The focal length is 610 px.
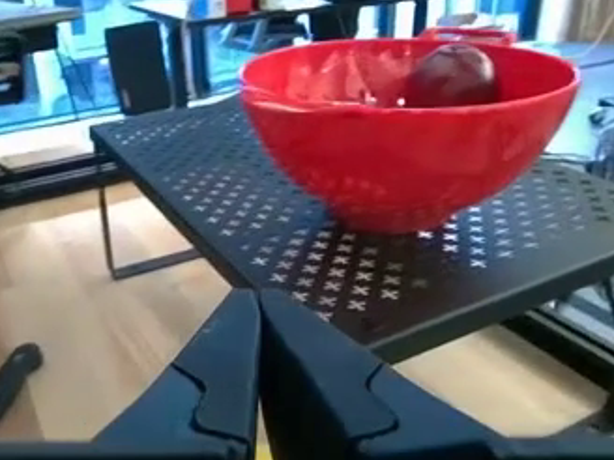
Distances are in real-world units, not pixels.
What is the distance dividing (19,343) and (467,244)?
1.054 feet

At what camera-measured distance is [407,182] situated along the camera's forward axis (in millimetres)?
250

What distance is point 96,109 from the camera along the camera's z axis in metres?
3.614

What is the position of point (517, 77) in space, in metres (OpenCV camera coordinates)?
(0.102, -0.076, 0.317)

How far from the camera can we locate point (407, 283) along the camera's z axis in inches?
10.19

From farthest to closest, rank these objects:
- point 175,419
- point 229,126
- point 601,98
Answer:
point 601,98 > point 229,126 > point 175,419

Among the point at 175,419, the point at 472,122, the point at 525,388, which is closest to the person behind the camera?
the point at 175,419

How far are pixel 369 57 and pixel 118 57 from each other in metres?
3.334

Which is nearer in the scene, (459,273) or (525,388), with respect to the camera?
(459,273)

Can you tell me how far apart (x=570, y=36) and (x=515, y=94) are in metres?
5.321

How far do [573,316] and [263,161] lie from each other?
9.48 inches

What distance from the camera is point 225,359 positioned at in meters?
0.076

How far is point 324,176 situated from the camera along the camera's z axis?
10.20 inches

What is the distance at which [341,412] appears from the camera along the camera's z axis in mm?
65

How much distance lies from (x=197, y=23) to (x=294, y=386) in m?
2.348

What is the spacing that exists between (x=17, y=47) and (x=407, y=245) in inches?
13.14

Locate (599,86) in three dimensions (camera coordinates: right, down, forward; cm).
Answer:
(172.0, -86.1, 391.0)

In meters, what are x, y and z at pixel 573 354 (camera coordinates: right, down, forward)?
(0.170, 0.080, 0.430)

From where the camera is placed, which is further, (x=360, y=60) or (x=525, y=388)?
(x=525, y=388)

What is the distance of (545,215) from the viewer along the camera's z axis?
0.319 m

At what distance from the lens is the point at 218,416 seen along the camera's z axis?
62 millimetres

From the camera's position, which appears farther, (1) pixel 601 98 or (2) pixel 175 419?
(1) pixel 601 98

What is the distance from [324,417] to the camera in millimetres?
67
